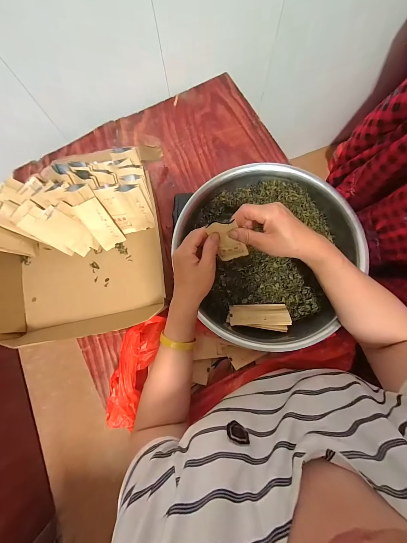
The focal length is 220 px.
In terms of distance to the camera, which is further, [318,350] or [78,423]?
[78,423]

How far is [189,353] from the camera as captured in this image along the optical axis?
370 mm

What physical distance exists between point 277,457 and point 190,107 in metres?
0.707

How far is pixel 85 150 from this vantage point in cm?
56.1

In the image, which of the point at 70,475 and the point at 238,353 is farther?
the point at 70,475

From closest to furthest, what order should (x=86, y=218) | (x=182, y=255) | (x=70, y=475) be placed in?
(x=182, y=255)
(x=86, y=218)
(x=70, y=475)

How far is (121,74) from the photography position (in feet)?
1.928

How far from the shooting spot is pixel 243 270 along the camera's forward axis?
422 mm

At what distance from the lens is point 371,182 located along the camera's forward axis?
0.358 meters

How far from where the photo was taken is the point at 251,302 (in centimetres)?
45.1

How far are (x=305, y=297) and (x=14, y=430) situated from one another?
1128 millimetres

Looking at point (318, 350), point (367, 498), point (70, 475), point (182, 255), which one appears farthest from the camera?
point (70, 475)

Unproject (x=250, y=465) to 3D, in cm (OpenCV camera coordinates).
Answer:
(5.1, 20.6, 23.9)

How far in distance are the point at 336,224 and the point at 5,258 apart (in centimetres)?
66.6

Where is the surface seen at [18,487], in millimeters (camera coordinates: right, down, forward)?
(-612, 719, 772)

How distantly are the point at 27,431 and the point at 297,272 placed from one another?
3.713 feet

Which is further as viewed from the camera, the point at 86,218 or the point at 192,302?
the point at 86,218

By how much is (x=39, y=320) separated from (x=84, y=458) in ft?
2.407

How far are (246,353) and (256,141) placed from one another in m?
0.489

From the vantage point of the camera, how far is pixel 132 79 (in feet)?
1.977

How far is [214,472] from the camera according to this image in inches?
8.96

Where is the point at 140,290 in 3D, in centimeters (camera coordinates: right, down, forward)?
(-13.8, 4.2, 50.2)

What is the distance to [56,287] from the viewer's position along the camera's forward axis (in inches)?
19.66
